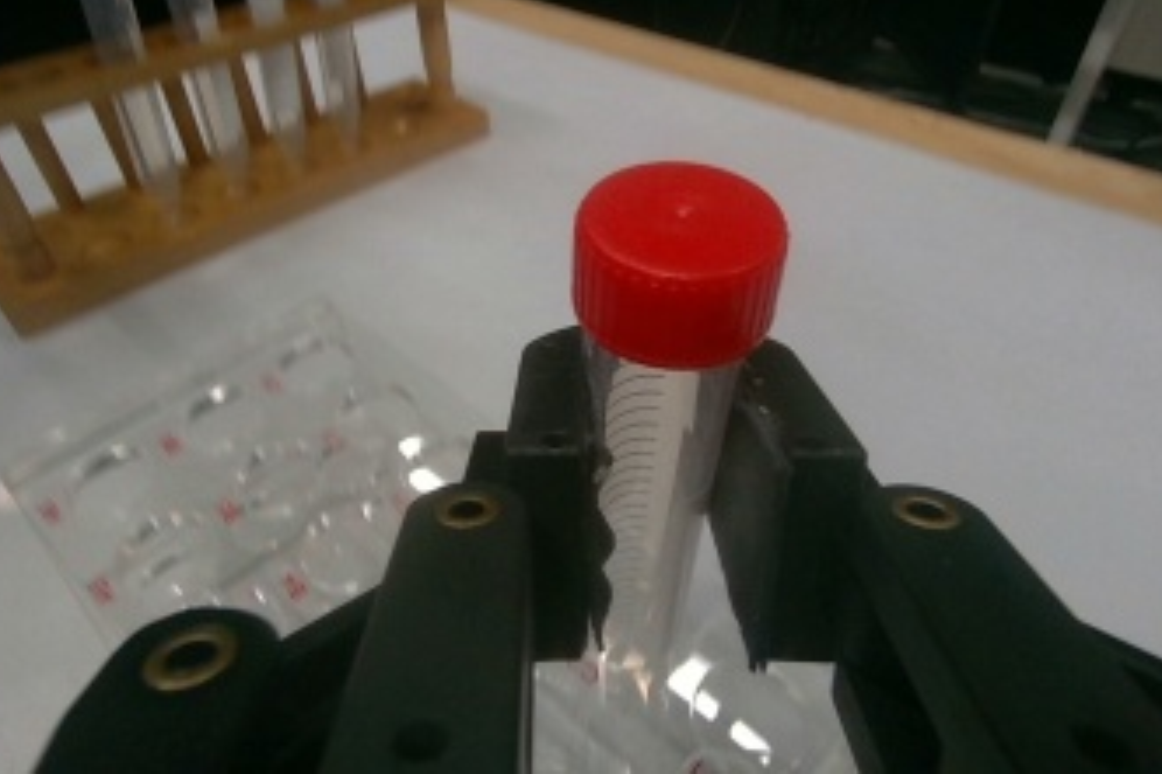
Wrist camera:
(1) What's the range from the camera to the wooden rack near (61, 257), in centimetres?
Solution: 31.3 centimetres from the camera.
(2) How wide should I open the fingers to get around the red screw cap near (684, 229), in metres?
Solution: Close to 0.016 metres.
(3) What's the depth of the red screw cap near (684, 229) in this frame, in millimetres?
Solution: That's 60 millimetres.
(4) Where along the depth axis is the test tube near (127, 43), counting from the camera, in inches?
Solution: 11.2 inches from the camera.
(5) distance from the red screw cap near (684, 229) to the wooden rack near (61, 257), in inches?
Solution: The distance is about 13.3 inches.
